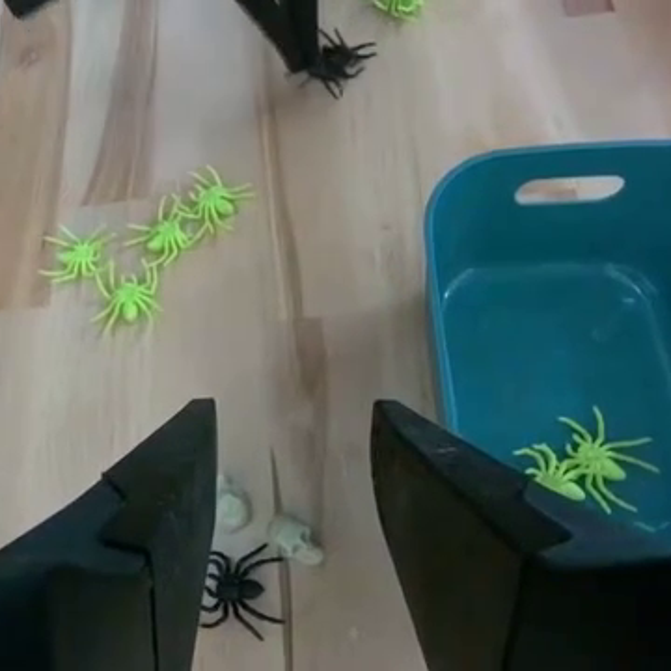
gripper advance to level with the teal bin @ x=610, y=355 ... 10.0 cm
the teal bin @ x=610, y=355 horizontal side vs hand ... right
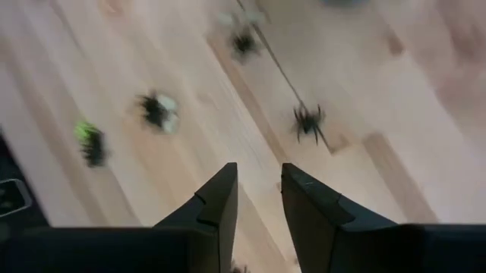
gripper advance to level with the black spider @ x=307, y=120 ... 10.7 cm
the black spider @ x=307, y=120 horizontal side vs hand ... right
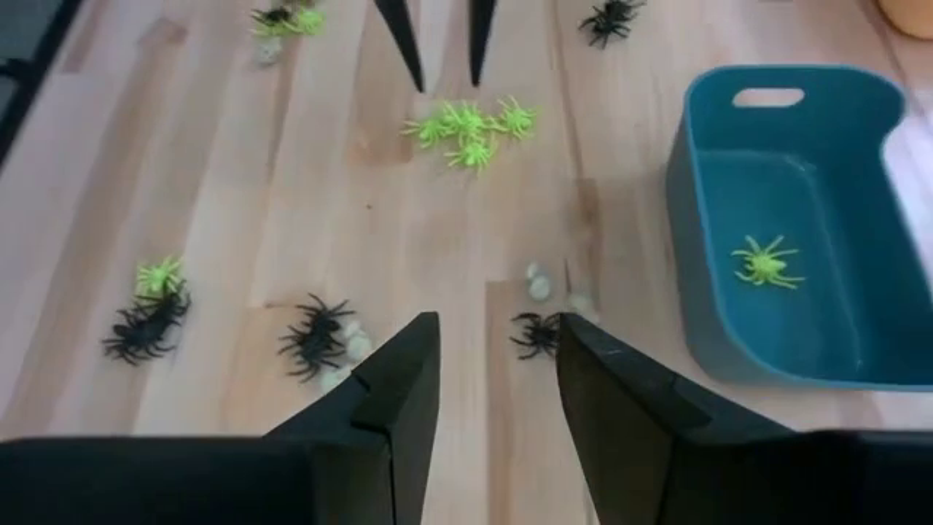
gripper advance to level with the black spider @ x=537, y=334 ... 11.7 cm
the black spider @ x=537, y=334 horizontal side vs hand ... right
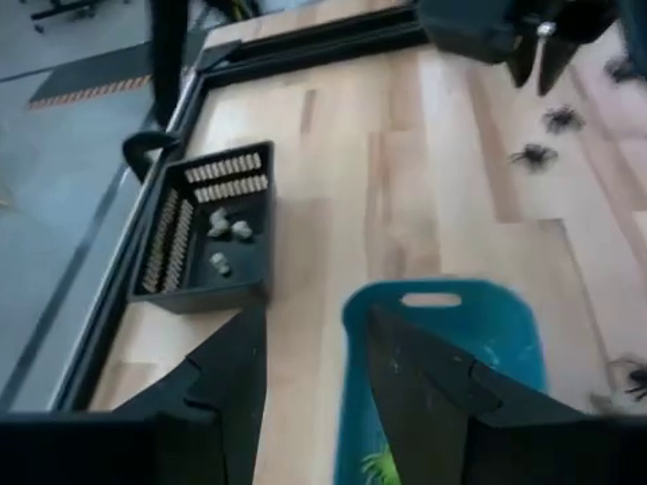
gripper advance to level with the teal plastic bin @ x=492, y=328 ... 13.2 cm
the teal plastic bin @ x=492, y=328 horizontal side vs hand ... right
